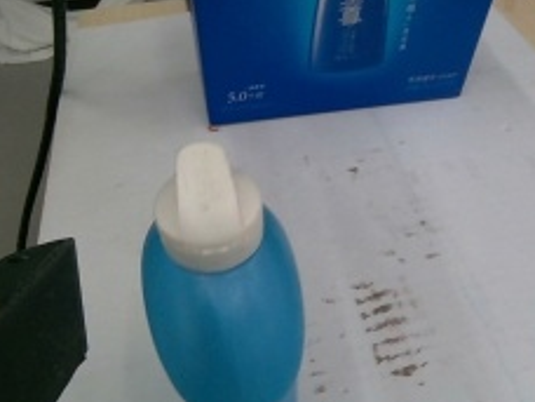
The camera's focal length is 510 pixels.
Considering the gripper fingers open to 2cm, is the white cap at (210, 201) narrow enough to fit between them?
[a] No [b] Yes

[a] No

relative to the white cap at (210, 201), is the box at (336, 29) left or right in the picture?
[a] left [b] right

[b] right

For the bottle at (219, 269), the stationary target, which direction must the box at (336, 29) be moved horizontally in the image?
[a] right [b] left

[b] left

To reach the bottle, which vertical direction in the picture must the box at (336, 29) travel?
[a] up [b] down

[b] down

